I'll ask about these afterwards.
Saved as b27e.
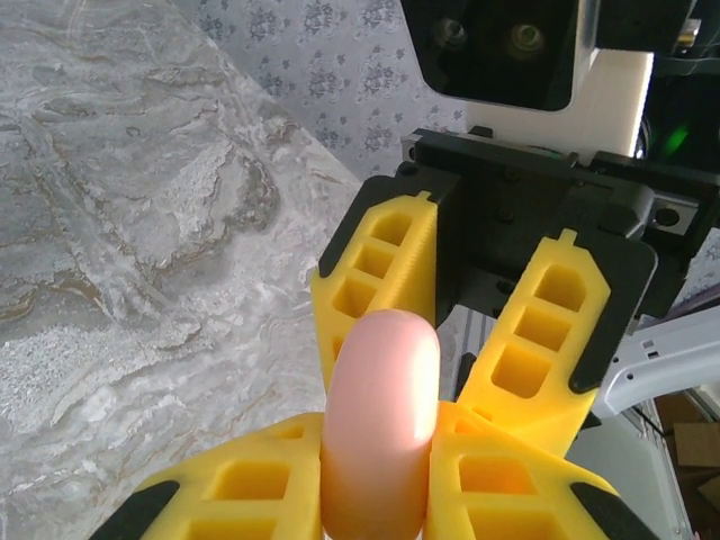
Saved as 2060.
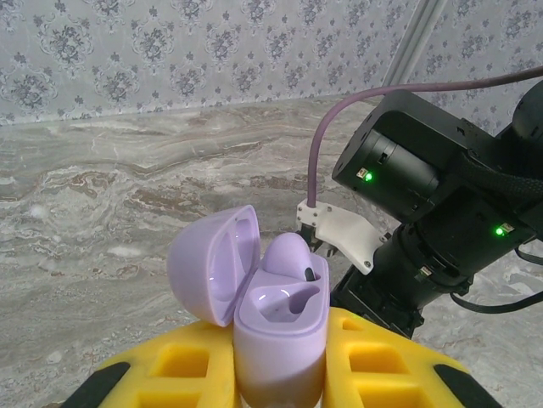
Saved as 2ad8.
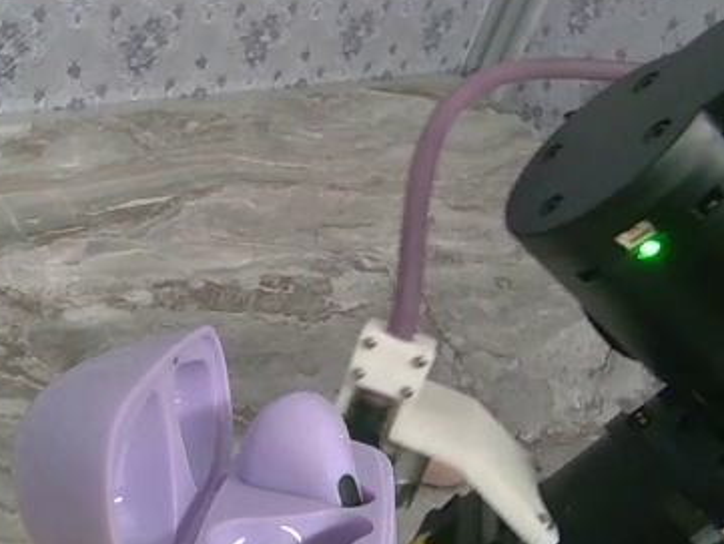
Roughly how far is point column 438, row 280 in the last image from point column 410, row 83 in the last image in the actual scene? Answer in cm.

Point column 410, row 83 in the last image lies at a distance from point column 438, row 280 in the last image of about 32 centimetres.

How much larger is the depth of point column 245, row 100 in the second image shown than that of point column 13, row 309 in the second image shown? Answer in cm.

From the camera, point column 245, row 100 in the second image shown is more distant than point column 13, row 309 in the second image shown by 36 centimetres.

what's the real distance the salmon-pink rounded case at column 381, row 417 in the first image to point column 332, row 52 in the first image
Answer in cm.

From the salmon-pink rounded case at column 381, row 417 in the first image to point column 332, row 52 in the first image it is 65 centimetres.

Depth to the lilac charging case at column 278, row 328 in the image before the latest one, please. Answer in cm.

The camera sees the lilac charging case at column 278, row 328 in the image before the latest one at a depth of 6 centimetres.

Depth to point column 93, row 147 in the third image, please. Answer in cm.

The distance between the lens and point column 93, row 147 in the third image is 55 centimetres.

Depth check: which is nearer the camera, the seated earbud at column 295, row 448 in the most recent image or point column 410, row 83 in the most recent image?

Of the seated earbud at column 295, row 448 in the most recent image and point column 410, row 83 in the most recent image, the one in front from the camera's view is the seated earbud at column 295, row 448 in the most recent image.

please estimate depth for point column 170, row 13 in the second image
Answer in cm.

The depth of point column 170, row 13 in the second image is 49 centimetres.

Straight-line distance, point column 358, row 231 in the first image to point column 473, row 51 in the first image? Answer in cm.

Taking depth into account, point column 358, row 231 in the first image and point column 473, row 51 in the first image are 6 centimetres apart.

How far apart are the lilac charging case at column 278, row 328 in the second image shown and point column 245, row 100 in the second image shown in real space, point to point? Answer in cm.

A straight line from the lilac charging case at column 278, row 328 in the second image shown to point column 245, row 100 in the second image shown would be 63 centimetres long.

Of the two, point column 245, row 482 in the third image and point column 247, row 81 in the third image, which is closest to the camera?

For point column 245, row 482 in the third image versus point column 247, row 81 in the third image, closer to the camera is point column 245, row 482 in the third image.

